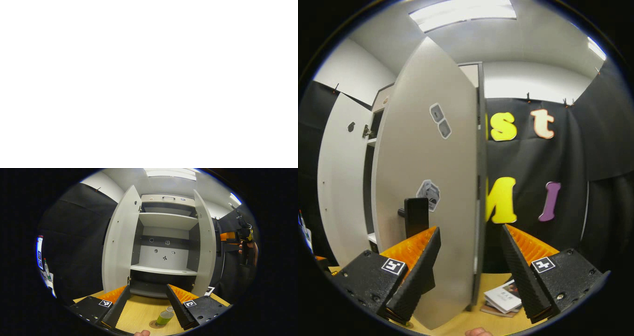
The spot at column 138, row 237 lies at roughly 0.609 m from the camera.
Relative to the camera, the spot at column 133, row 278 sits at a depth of 0.617 m.
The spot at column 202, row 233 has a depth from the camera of 0.376 m.
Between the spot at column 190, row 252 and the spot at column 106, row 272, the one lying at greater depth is the spot at column 190, row 252.
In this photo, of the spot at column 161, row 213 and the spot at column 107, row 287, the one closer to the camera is the spot at column 107, row 287.
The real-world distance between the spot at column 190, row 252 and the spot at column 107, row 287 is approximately 0.659 m.
